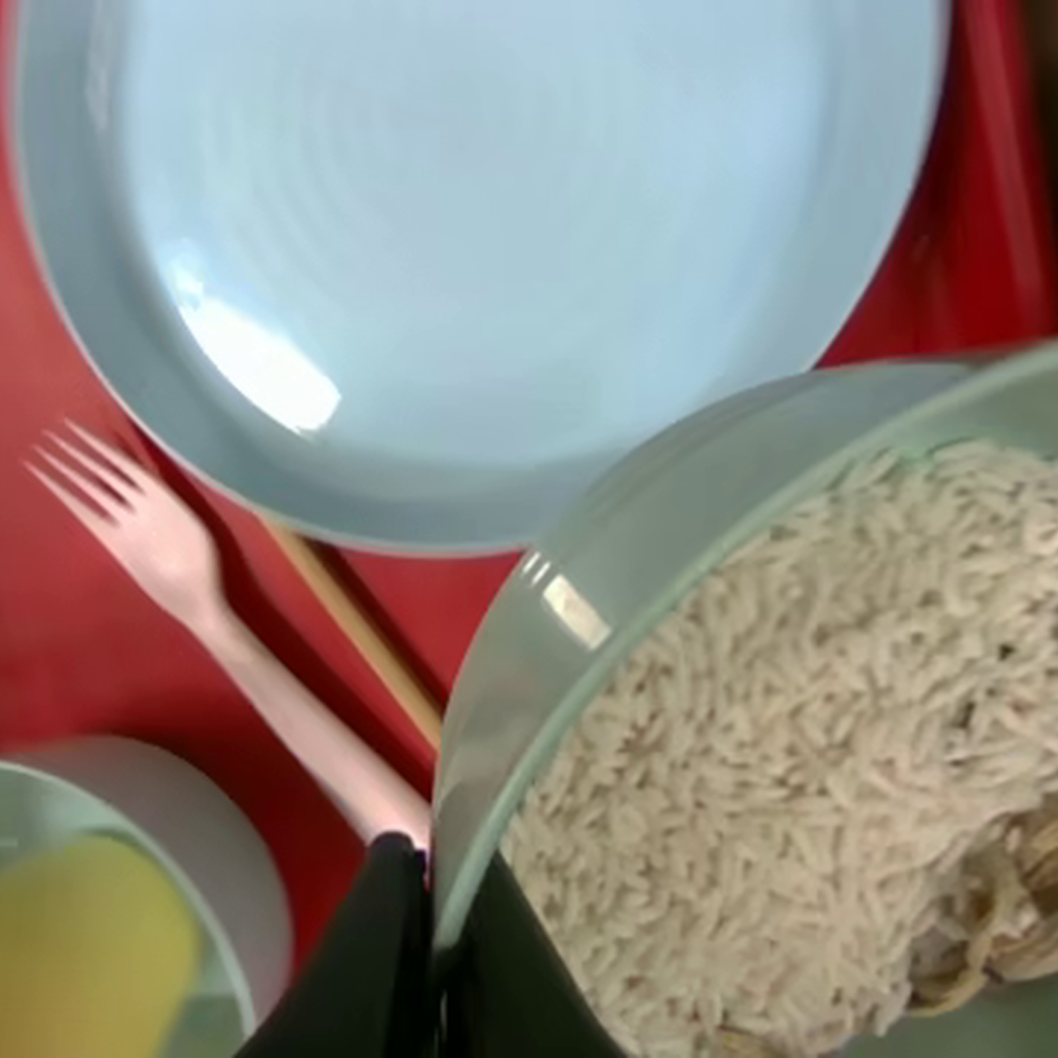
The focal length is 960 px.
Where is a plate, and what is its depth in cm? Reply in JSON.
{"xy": [445, 233], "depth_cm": 20.5}
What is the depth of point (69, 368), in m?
0.24
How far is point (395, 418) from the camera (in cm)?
21.5
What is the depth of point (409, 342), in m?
0.21
